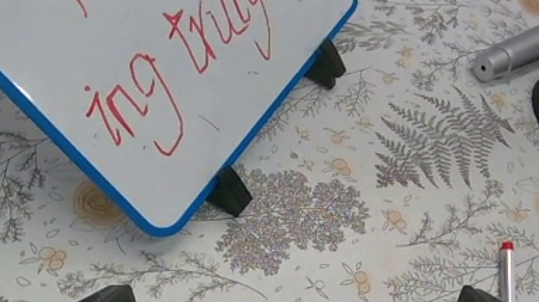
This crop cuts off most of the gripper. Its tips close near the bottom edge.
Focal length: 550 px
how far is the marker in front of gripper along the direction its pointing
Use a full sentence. To be level with the marker, the gripper must still advance 16.9 cm.
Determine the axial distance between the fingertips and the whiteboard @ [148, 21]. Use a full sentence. Along where the gripper points, the separation between its tips and the whiteboard is 24.1 cm.
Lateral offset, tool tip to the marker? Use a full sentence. I need to move sideways to line up with the marker, and the move is 15.9 cm right.
